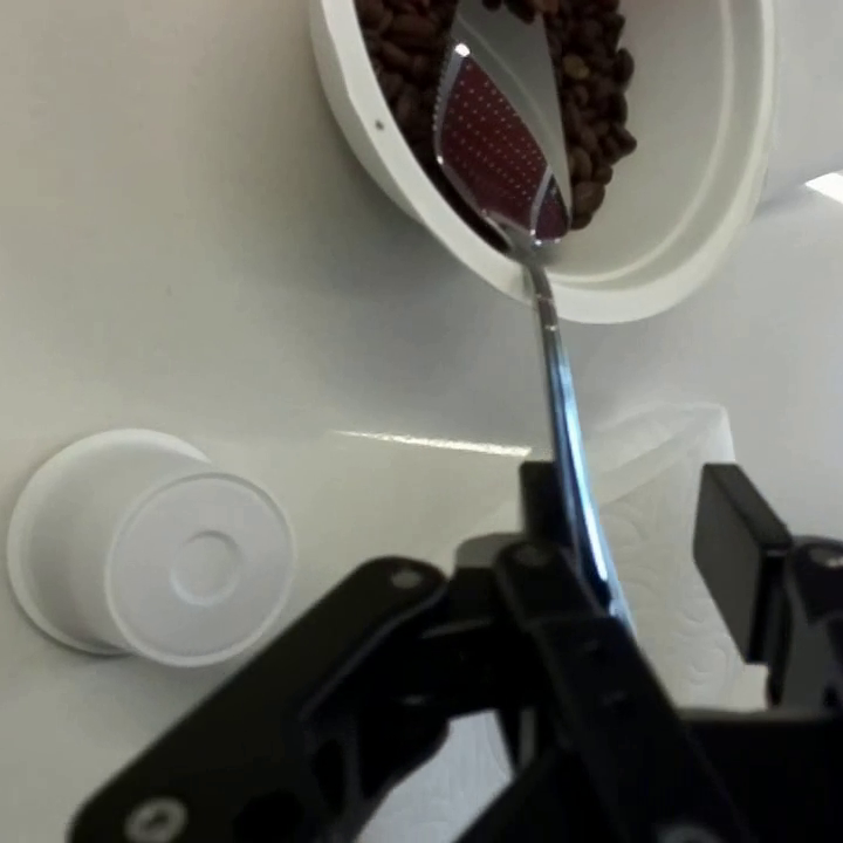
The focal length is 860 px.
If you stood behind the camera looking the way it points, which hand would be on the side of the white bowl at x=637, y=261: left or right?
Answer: right
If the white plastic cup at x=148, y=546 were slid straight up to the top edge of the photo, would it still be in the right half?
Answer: no
